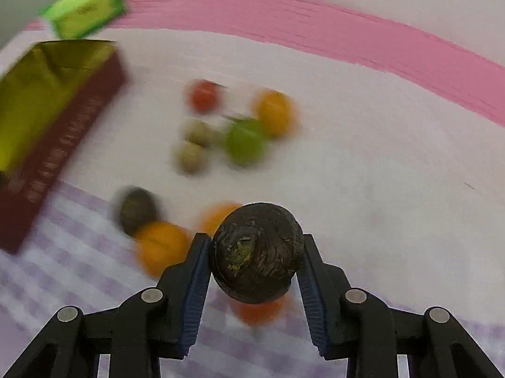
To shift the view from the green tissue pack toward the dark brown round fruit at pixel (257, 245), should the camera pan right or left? right
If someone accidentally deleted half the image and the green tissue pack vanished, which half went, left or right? left
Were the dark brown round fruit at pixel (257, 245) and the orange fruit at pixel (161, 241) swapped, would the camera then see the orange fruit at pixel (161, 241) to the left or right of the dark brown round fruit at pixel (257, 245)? right
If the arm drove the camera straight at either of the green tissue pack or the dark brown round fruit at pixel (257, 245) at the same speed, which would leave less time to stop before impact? the dark brown round fruit
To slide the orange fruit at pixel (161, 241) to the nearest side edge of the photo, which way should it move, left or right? left
